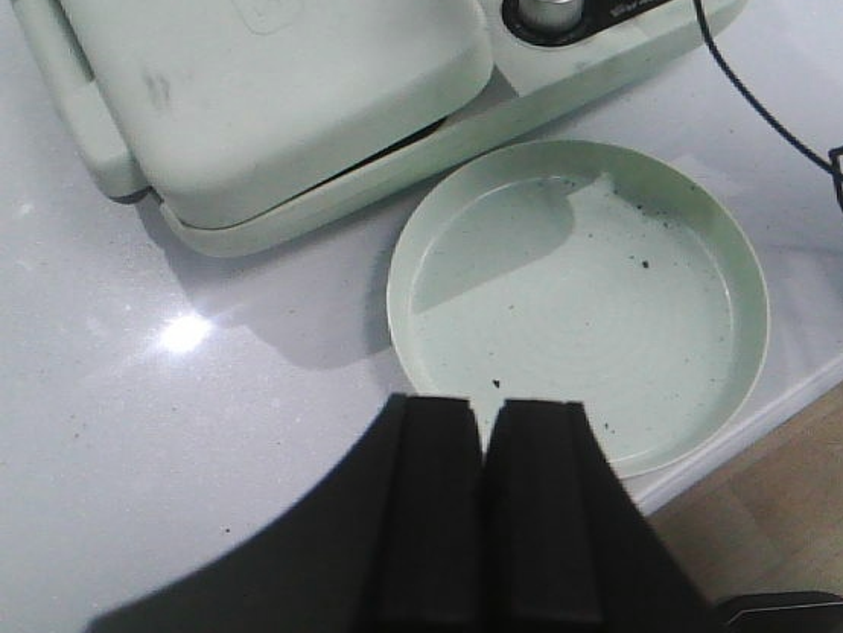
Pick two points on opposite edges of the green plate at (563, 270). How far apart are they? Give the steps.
True size ≈ 18.4 cm
Edge pixels: (398, 246), (764, 353)
Size in pixels = √((764 − 398)² + (353 − 246)²) = 381 px
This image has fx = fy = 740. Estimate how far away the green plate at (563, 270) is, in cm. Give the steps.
Depth = focal length × true size / size in pixels = 740 × 18.4 / 381 = 35.7 cm
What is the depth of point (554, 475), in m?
0.09
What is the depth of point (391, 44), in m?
0.33
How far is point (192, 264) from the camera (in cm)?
38.9
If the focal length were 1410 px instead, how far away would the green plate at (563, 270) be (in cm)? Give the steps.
Depth = focal length × true size / size in pixels = 1410 × 18.4 / 381 = 68.1 cm
